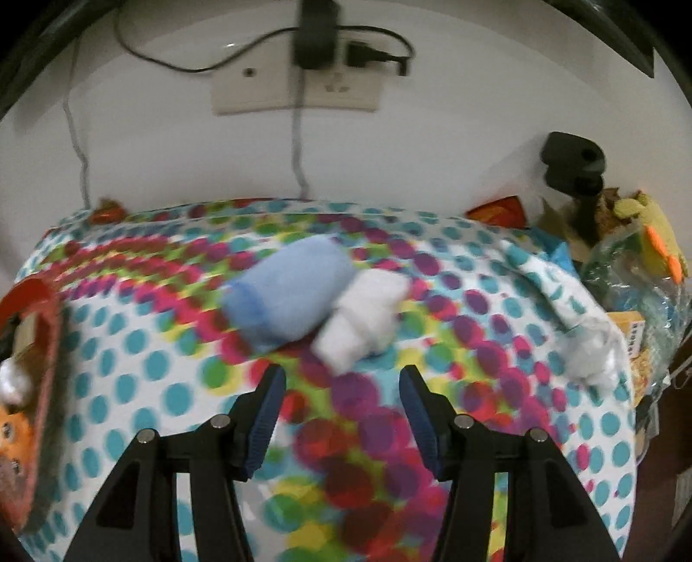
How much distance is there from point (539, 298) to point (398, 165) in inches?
8.26

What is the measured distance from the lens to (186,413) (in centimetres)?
13.9

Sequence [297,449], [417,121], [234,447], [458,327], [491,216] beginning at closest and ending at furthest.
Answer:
[234,447], [297,449], [458,327], [417,121], [491,216]

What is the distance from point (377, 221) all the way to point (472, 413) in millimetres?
212

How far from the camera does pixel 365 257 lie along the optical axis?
241mm

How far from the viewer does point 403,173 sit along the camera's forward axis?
270 mm

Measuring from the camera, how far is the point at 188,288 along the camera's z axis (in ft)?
0.675

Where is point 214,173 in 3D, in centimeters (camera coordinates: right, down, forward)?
(-15.2, -15.2, 26.9)

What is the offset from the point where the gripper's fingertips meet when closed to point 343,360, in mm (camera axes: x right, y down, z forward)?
(0, -1, 20)

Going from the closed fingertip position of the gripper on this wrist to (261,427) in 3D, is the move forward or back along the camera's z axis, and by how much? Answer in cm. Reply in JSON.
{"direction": "back", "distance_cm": 5.1}

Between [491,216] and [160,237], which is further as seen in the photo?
[491,216]

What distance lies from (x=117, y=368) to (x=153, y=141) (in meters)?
0.265

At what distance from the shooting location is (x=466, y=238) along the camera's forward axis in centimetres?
27.4

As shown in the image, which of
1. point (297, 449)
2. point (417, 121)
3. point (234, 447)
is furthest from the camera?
point (417, 121)

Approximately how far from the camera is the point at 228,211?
0.917 ft

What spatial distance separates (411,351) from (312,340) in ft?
0.230

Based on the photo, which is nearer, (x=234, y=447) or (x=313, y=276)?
(x=234, y=447)

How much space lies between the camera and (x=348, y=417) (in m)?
0.149

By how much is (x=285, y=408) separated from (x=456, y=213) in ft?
0.973

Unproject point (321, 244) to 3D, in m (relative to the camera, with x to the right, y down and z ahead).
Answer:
(-0.013, -0.038, 0.183)

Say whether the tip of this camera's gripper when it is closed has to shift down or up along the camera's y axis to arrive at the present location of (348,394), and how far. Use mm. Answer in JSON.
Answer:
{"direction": "down", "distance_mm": 23}

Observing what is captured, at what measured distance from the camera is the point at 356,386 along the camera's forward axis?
0.533ft

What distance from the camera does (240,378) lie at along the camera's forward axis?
0.160 metres

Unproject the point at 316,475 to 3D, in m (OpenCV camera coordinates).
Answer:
(-0.014, 0.099, 0.125)

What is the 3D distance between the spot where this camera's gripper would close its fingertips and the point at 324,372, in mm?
42

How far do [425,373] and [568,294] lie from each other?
0.557 feet

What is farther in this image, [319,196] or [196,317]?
[319,196]
